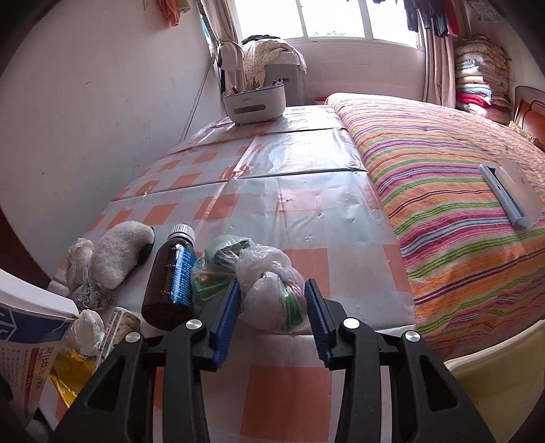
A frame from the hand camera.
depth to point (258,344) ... 14 centimeters
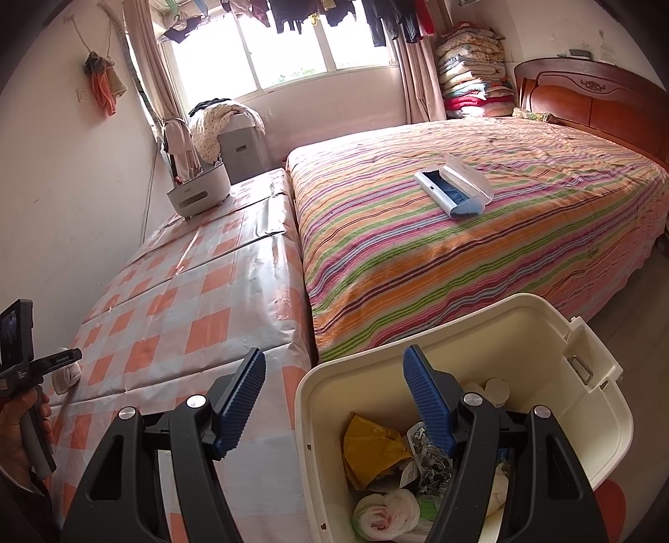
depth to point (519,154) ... 49 centimeters
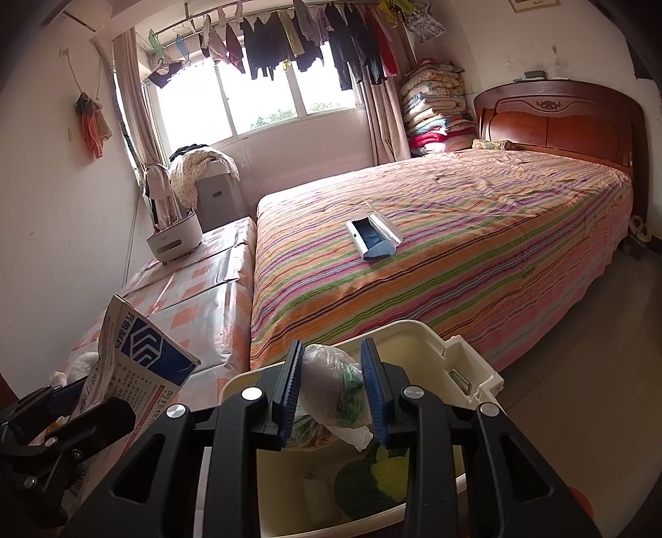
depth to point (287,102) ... 228 centimeters
